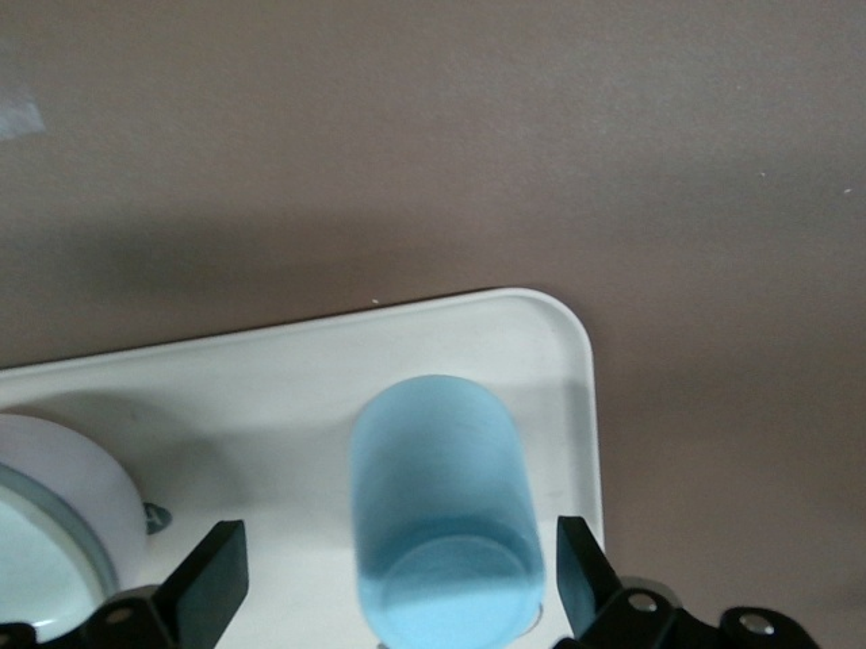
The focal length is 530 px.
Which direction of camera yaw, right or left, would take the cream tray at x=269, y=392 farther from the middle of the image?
right
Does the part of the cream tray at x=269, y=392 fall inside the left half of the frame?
yes
